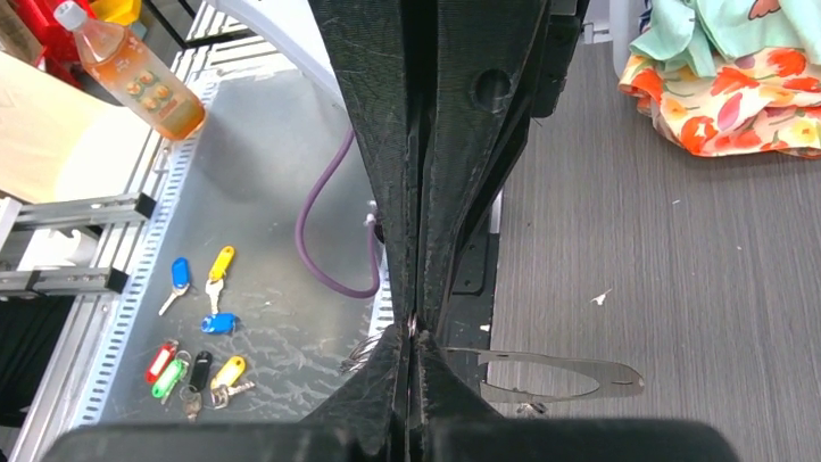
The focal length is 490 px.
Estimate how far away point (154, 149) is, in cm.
75.8
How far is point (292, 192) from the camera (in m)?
0.630
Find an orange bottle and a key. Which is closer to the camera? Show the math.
Orange bottle: pixel (119, 62), depth ≈ 61.7 cm
Key: pixel (223, 392), depth ≈ 54.1 cm
Comparison: 54.1 < 61.7
Answer: key
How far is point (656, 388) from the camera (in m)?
0.411
